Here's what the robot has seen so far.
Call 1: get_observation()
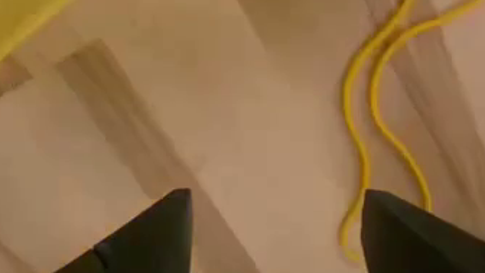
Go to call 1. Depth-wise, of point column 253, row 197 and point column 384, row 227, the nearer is point column 384, row 227.
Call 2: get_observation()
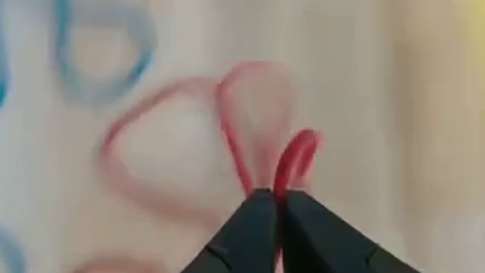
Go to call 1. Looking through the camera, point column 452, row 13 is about 160 millimetres away.
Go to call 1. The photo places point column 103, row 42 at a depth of 152 millimetres.
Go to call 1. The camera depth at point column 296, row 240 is 187 millimetres.
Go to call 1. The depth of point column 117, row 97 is 160 millimetres.
